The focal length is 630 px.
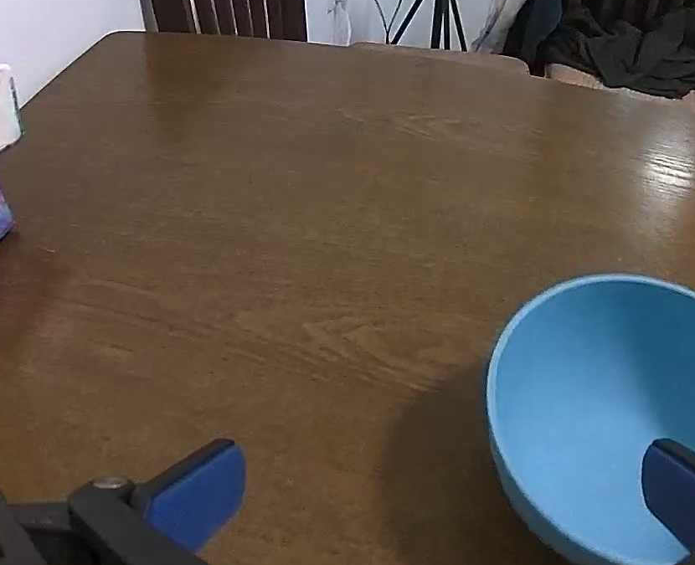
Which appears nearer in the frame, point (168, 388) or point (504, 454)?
point (504, 454)

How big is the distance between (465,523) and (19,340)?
28.8cm

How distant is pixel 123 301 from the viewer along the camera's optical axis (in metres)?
0.380

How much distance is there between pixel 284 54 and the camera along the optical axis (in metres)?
0.598

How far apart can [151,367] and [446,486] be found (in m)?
0.177

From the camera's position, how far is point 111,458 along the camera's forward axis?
0.307 metres

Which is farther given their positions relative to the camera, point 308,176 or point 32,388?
point 308,176

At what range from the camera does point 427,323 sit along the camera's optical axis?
14.33 inches

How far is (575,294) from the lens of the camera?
0.284 m

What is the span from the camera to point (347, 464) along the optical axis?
0.304 m

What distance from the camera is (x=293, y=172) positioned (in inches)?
18.23

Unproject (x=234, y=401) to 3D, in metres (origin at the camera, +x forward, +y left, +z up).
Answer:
(0.331, 0.062, -0.063)

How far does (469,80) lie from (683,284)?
11.25 inches

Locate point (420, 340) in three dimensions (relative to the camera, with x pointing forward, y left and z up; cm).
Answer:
(35.6, -4.2, -3.3)

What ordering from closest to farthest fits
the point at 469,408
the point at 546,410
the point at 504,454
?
the point at 504,454 → the point at 546,410 → the point at 469,408

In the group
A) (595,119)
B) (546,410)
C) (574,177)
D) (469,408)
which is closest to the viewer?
(546,410)

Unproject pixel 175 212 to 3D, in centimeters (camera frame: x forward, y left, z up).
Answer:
(43.6, 12.4, 5.0)

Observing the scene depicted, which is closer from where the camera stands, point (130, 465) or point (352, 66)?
point (130, 465)

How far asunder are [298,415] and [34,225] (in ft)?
0.867

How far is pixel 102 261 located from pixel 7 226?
0.306 ft

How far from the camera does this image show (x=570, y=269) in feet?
1.284

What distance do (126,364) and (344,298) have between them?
13.7cm

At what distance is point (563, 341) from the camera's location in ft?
0.959
